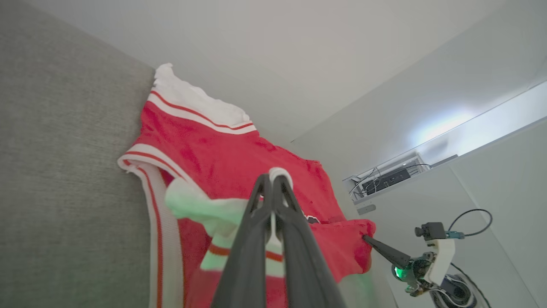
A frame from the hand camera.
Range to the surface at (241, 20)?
14.9 inches
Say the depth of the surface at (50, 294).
4.0 inches
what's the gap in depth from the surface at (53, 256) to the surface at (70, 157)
1.3 inches
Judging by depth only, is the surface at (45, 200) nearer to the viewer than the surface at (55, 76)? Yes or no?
yes
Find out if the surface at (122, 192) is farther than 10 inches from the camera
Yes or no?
no
